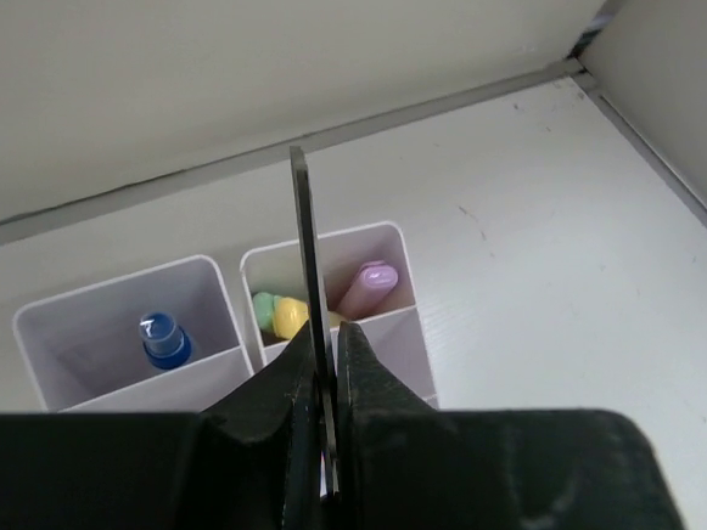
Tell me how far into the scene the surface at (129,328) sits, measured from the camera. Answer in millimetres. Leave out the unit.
266
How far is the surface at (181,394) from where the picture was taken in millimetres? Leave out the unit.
256
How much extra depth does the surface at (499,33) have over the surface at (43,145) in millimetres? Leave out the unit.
170
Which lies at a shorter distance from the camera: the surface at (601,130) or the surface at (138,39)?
surface at (138,39)
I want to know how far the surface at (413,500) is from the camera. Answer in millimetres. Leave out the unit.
30
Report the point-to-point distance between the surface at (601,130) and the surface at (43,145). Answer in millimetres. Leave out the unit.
576
